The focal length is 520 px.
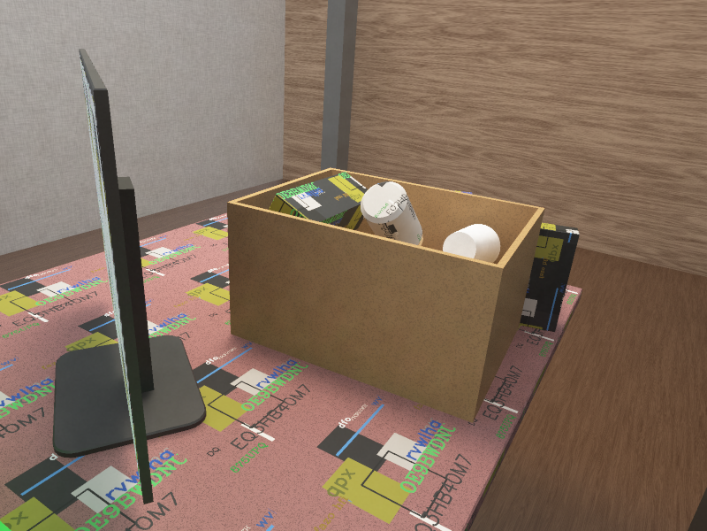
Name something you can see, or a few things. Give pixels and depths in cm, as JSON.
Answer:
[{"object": "monitor", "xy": [98, 368], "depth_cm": 71.9}, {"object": "jar", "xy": [391, 213], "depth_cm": 70.7}, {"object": "cup", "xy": [474, 242], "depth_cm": 77.8}, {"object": "box", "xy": [549, 276], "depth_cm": 88.9}]

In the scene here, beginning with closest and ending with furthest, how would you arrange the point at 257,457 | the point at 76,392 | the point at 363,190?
the point at 257,457 < the point at 76,392 < the point at 363,190

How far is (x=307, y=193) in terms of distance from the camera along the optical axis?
802mm

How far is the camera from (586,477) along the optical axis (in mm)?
1629

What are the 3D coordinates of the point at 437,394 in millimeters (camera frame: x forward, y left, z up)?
(694, -111, -171)

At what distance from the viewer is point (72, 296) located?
921 mm

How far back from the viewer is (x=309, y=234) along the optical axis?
0.71 meters

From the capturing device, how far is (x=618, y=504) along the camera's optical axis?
60.50 inches

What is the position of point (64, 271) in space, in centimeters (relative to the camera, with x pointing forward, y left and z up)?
(101.3, 55.9, -1.1)

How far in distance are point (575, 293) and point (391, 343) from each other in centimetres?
55.8

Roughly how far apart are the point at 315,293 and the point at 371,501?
0.29 m

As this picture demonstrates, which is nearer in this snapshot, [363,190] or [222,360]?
[222,360]

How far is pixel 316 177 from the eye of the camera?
3.121 feet

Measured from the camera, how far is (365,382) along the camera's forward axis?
0.74 metres

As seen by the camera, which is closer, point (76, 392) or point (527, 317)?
point (76, 392)

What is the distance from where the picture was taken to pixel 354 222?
0.91m

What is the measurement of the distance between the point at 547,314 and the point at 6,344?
864 millimetres

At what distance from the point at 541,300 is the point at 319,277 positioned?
1.374 feet
